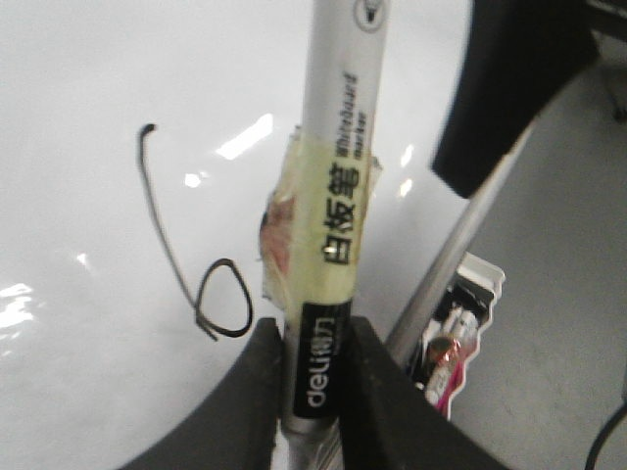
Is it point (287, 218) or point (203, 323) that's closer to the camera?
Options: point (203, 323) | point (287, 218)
point (287, 218)

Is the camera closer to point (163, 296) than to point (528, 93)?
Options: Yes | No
No

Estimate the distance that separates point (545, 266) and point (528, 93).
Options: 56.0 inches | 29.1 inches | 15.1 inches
56.0 inches

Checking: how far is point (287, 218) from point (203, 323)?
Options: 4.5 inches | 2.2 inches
4.5 inches

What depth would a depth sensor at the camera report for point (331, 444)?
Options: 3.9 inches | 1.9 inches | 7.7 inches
3.9 inches

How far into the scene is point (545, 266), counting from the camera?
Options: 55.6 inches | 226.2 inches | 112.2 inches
55.6 inches

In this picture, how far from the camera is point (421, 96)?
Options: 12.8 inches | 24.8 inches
12.8 inches

